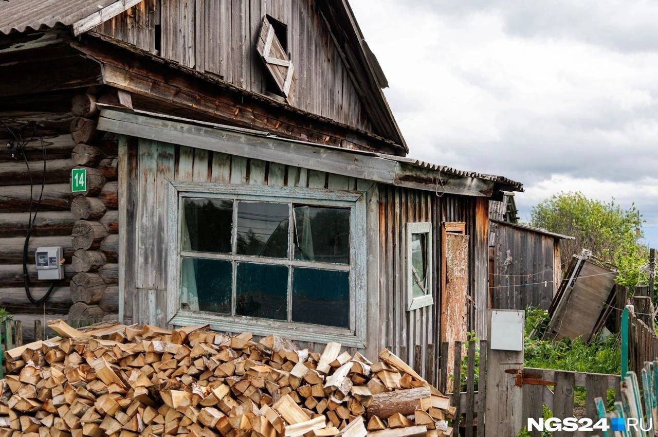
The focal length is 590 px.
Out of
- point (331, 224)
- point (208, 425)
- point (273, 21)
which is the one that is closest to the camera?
point (208, 425)

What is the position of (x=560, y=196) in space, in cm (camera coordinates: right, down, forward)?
(1070, -101, 2736)

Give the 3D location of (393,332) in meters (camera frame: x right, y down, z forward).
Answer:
(0.65, 1.16, 6.02)

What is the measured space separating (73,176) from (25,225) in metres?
1.31

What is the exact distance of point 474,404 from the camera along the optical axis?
18.9 ft

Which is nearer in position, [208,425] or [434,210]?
[208,425]

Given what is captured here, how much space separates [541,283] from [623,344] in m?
7.57

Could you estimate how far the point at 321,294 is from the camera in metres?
5.95

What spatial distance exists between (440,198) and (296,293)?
244cm

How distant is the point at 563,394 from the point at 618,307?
18.8ft

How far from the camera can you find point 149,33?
838 cm

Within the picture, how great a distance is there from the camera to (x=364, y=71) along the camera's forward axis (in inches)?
543

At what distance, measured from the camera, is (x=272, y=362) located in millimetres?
5562

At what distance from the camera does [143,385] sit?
212 inches

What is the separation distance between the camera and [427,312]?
7.06m

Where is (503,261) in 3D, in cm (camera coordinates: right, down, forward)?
(436, 107, 1480)

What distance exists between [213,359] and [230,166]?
2.07 metres

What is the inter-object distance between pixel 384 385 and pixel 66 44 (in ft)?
16.5

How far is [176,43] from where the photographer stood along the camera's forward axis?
891 cm

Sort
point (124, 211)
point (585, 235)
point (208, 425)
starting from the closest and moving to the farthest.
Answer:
point (208, 425)
point (124, 211)
point (585, 235)

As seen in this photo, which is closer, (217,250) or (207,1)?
(217,250)

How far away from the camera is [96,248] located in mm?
7156

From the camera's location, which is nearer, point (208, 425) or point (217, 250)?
point (208, 425)
